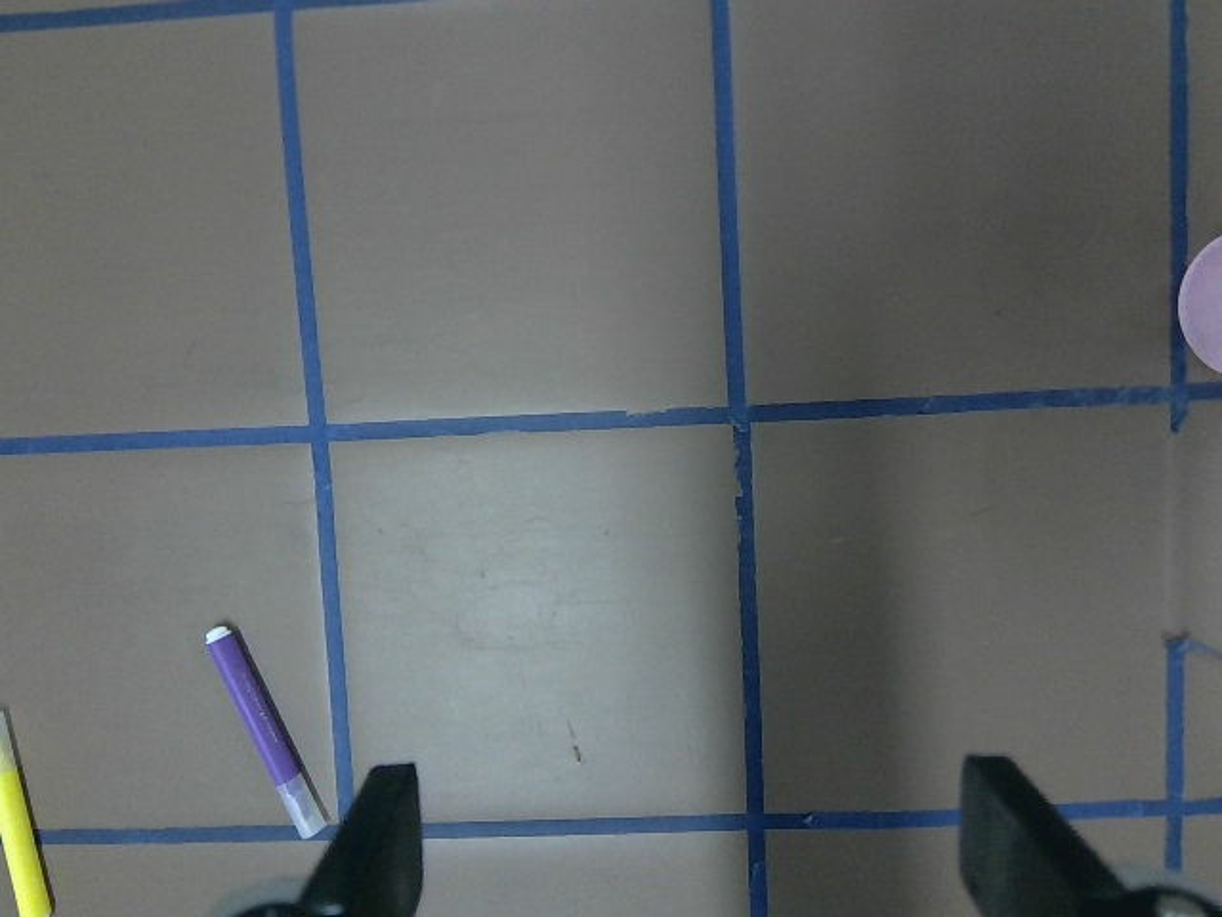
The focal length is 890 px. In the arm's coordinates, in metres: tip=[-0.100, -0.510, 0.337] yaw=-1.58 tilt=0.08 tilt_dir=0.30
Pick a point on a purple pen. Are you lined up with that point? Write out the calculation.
Purple pen: pixel (249, 692)
Where the gripper would land: (658, 539)
Error right in the image ≈ -0.239 m
Error up in the image ≈ -0.085 m
Image right, in the arm's axes = (cos(yaw), sin(yaw)) = (cos(-1.58), sin(-1.58)) = (-0.009, -1.000)
Image up, in the arm's axes = (-sin(yaw), cos(yaw)) = (1.000, -0.009)
Move = error right * image right + error up * image up = -0.239 * (-0.009, -1.000) + (-0.085) * (1.000, -0.009) = (-0.083, 0.240) m
New position = tip + move = (-0.100, -0.510) + (-0.083, 0.240) = (-0.183, -0.270) m
Distance to move = sqrt((-0.083)^2 + 0.240^2) = 0.254 m
Lined up (within 0.02 m)? 0.254 >= 0.02, so no
